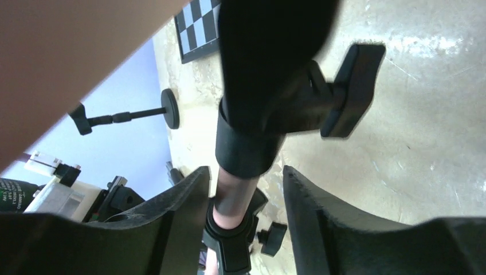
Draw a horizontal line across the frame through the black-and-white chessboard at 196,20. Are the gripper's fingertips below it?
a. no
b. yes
b
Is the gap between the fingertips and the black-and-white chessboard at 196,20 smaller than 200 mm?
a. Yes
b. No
b
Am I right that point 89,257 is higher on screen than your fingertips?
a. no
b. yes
a
